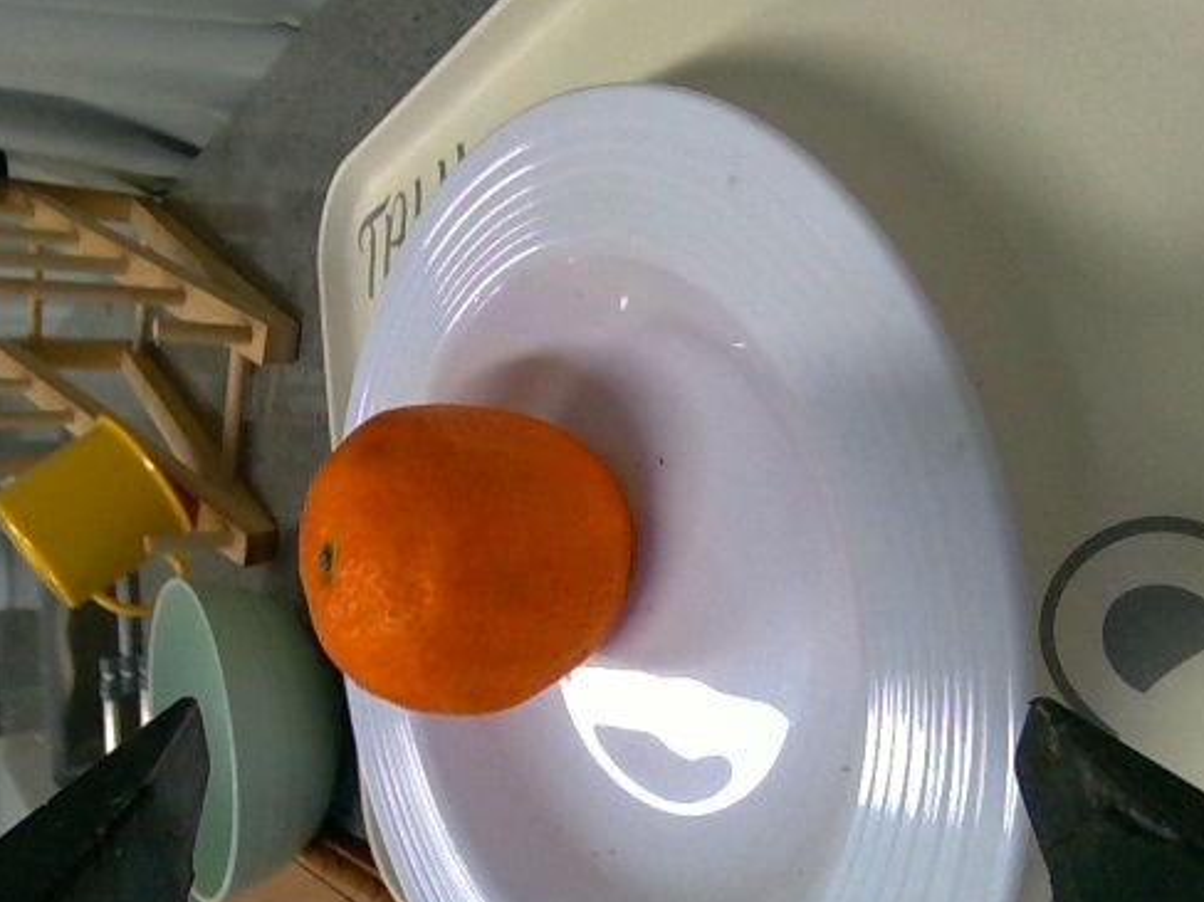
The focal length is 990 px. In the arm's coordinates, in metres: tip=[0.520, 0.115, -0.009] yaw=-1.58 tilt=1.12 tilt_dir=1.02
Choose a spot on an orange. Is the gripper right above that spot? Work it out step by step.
Orange: at (463, 527)
Spot straight below the gripper: (991, 665)
Gap right in the picture ≈ -0.096 m
Gap up in the picture ≈ 0.013 m
Picture right, in the arm's axes = (cos(yaw), sin(yaw)) = (cos(-1.58), sin(-1.58)) = (-0.009, -1.000)
Picture up, in the arm's axes = (-sin(yaw), cos(yaw)) = (1.000, -0.009)
Move = gap right * picture right + gap up * picture up = -0.096 * (-0.009, -1.000) + 0.013 * (1.000, -0.009) = (0.014, 0.096) m
Goal = tip + move = (0.520, 0.115) + (0.014, 0.096) = (0.534, 0.211) m
Distance to move = sqrt(0.014^2 + 0.096^2) = 0.097 m
Lined up (within 0.02 m)? 0.097 >= 0.02, so no
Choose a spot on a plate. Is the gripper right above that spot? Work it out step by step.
Plate: at (725, 861)
Spot straight below the gripper: (991, 665)
Gap right in the picture ≈ -0.072 m
Gap up in the picture ≈ -0.058 m
Picture right, in the arm's axes = (cos(yaw), sin(yaw)) = (cos(-1.58), sin(-1.58)) = (-0.009, -1.000)
Picture up, in the arm's axes = (-sin(yaw), cos(yaw)) = (1.000, -0.009)
Move = gap right * picture right + gap up * picture up = -0.072 * (-0.009, -1.000) + (-0.058) * (1.000, -0.009) = (-0.057, 0.073) m
Goal = tip + move = (0.520, 0.115) + (-0.057, 0.073) = (0.463, 0.188) m
Distance to move = sqrt((-0.057)^2 + 0.073^2) = 0.093 m
Lined up (within 0.02 m)? 0.093 >= 0.02, so no
